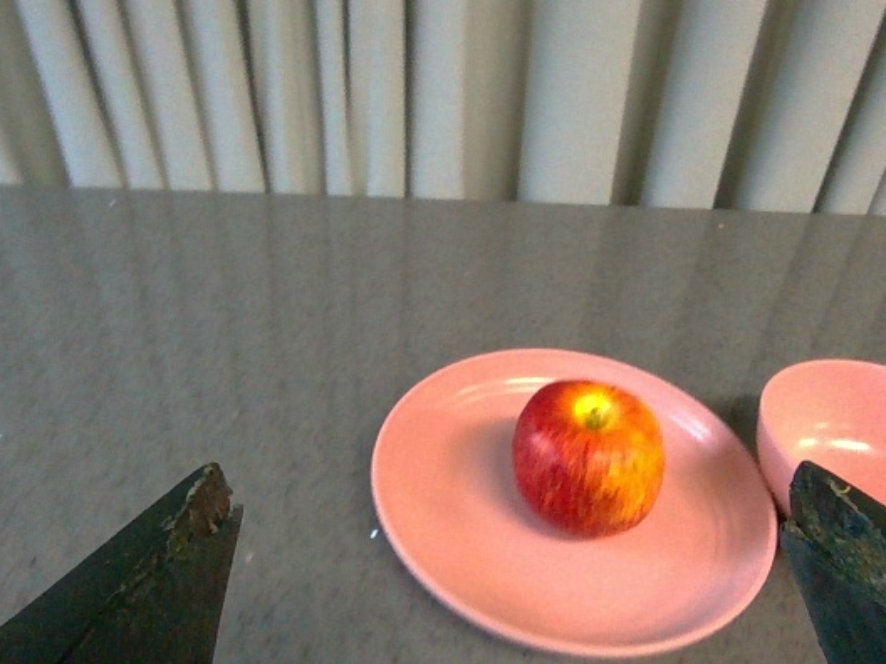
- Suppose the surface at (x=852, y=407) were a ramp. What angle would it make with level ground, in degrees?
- 63°.
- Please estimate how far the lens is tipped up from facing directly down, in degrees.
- 56°.
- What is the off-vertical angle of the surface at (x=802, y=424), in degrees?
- 25°.
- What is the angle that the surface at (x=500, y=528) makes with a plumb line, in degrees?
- 89°.
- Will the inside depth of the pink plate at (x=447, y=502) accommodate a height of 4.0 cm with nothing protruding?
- Nope.
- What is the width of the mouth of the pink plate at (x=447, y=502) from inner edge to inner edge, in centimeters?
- 18.5 cm.
